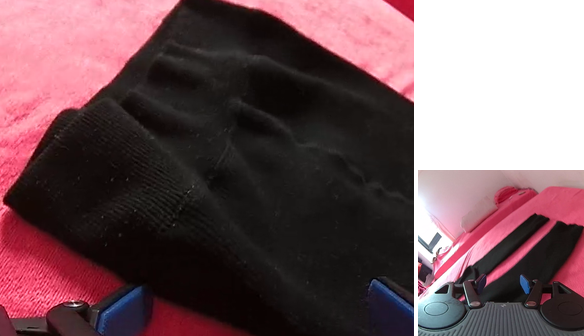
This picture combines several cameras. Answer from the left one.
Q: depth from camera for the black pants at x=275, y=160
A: 8.6 inches.
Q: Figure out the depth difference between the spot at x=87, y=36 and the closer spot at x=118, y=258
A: 3.7 inches.
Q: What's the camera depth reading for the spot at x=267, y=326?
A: 5.5 inches.
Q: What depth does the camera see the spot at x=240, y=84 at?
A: 9.9 inches.
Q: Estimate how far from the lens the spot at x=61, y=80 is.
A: 8.3 inches.
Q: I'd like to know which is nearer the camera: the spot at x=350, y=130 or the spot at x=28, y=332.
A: The spot at x=28, y=332.
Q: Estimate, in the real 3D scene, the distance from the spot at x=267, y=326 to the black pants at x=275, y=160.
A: 4.0 inches.
